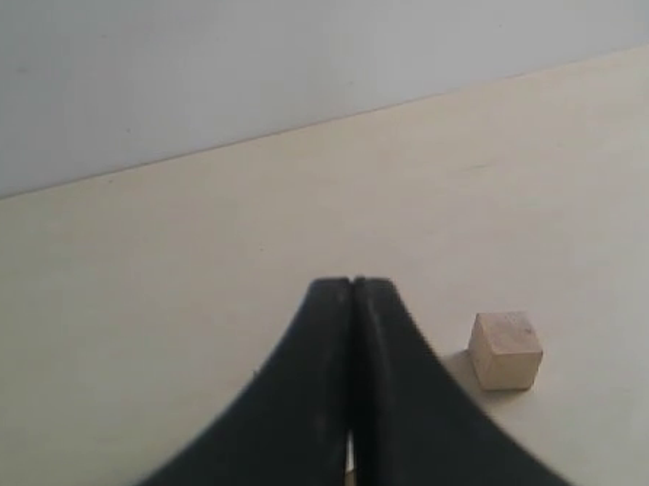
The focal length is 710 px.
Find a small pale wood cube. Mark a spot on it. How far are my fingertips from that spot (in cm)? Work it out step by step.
Where the fingertips would meet: at (360, 331), depth ≈ 12.0 cm
Small pale wood cube: at (507, 354), depth ≈ 50.0 cm
Ahead = object depth - fingertip depth = 50.0 - 12.0 = 38.0 cm
Right of the fingertips ≈ 10.7 cm
Down from the fingertips ≈ 11.7 cm
Straight-line distance = √(ahead² + right² + down²) = √(38.0² + 10.7² + 11.7²) = 41.2 cm
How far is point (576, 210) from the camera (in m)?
0.71
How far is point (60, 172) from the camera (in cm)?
66.5
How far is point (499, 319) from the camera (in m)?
0.53
